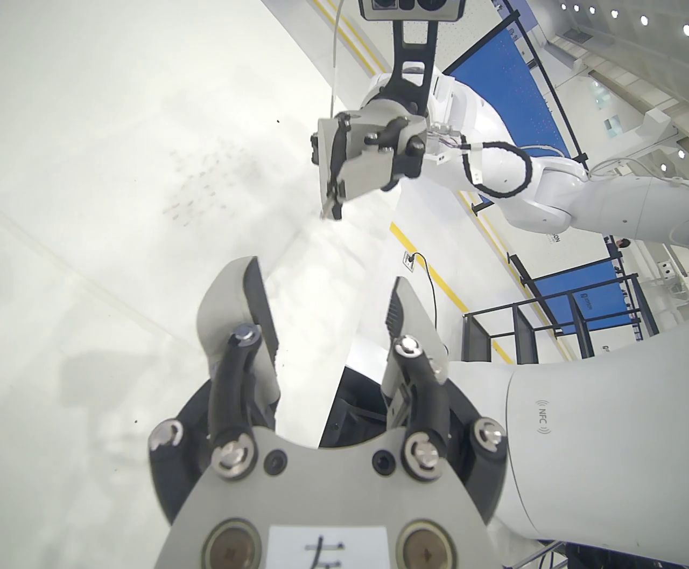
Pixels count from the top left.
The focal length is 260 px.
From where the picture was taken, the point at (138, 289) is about 21.5 centimeters away.
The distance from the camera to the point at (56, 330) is 17.4 centimeters.
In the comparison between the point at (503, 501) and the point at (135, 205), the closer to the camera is the point at (135, 205).
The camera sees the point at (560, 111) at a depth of 212.6 centimeters.
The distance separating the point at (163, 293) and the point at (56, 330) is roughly 7.6 centimeters.
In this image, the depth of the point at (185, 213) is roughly 25.8 centimeters.
